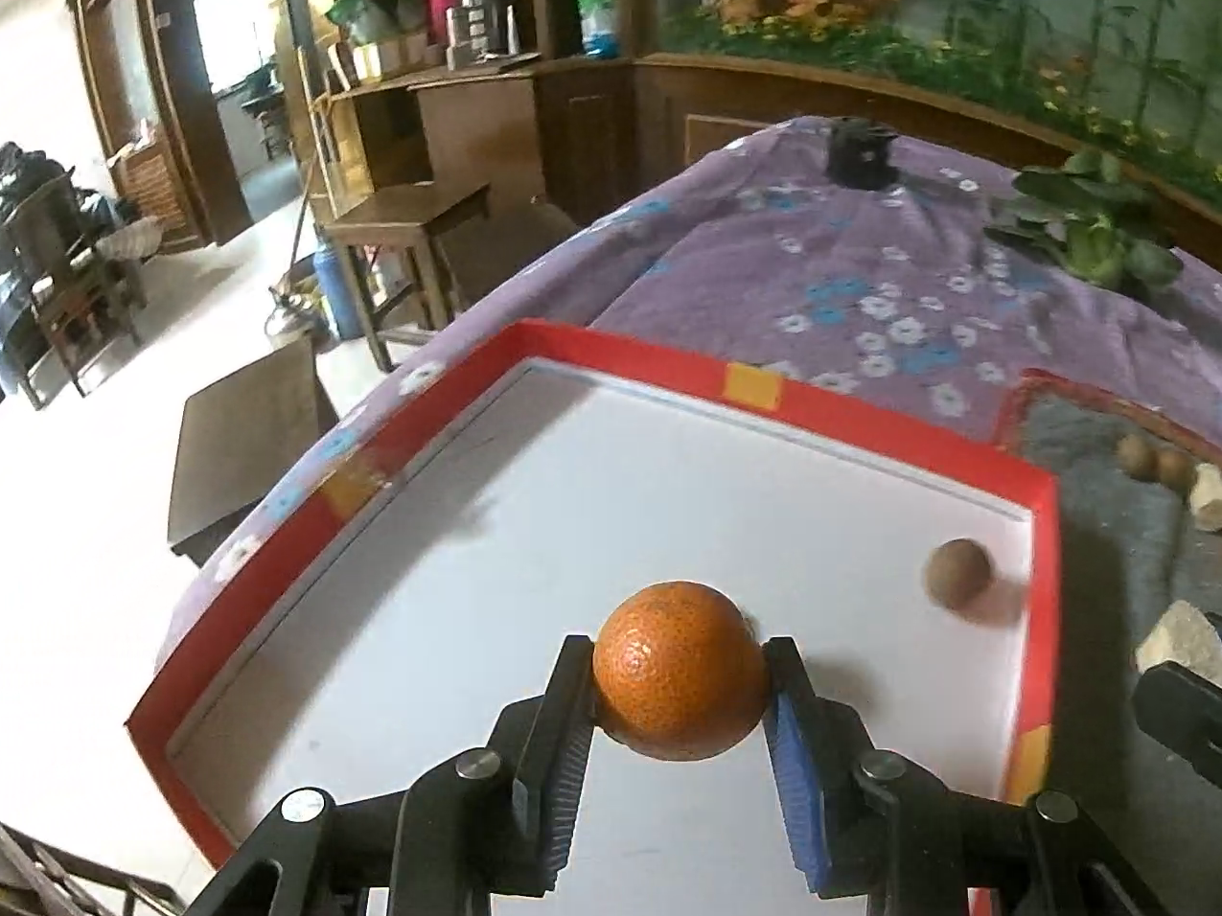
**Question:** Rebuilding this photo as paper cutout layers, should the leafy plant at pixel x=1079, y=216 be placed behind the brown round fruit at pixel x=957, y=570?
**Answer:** yes

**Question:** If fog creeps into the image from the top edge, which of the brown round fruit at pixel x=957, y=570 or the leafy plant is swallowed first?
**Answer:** the leafy plant

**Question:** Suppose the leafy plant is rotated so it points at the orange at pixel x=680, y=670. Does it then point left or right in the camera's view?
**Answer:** left

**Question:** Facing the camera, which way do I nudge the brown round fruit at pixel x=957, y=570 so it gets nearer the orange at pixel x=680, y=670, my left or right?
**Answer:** right

